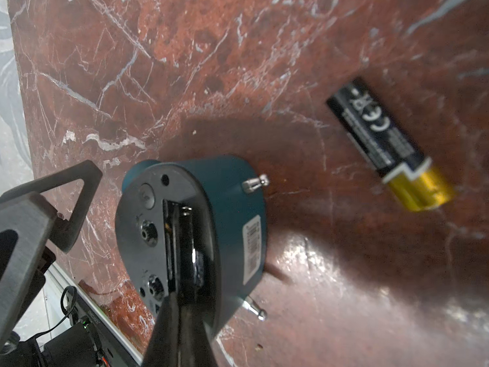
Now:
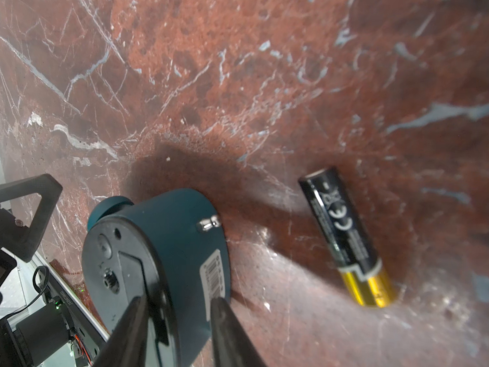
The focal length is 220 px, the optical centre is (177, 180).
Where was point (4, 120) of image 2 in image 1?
[40, 147]
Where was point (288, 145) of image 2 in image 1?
[311, 79]
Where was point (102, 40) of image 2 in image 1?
[131, 45]
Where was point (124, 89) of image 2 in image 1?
[151, 81]
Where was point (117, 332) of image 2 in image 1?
on the gripper
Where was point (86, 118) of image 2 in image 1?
[116, 120]
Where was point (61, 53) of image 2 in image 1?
[94, 69]
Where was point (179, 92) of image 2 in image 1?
[201, 66]
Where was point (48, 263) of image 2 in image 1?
[76, 283]
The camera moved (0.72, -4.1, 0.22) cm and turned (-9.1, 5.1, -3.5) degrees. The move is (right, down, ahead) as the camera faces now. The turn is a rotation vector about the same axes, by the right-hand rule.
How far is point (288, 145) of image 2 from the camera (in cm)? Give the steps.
Match in image 1: (311, 79)
Lens distortion: small, but non-square pixels can throw off triangulation
Depth by eye ≈ 9.6 cm
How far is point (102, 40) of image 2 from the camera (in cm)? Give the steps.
Match in image 1: (131, 45)
Lens distortion: small, but non-square pixels can throw off triangulation
Depth by eye ≈ 15.7 cm
